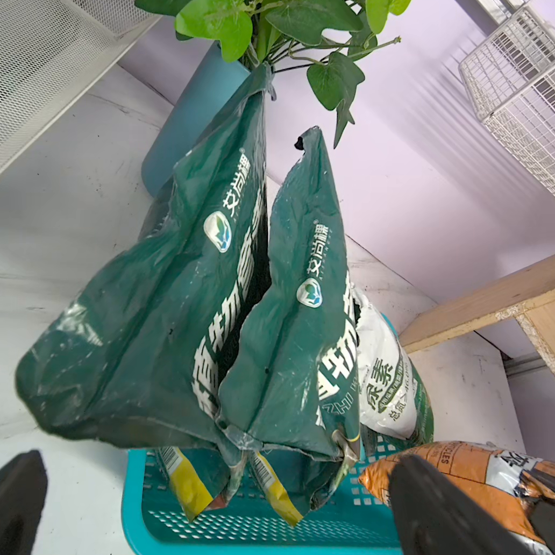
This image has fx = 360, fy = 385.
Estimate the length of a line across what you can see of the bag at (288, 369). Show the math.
Actual span ≈ 25.2 cm
Opposite edges: (288, 521), (289, 172)
Span in the image = √((289 - 288)² + (521 - 172)²) = 349 px
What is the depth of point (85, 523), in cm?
30.9
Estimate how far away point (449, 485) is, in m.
0.082
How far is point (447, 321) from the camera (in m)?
0.591
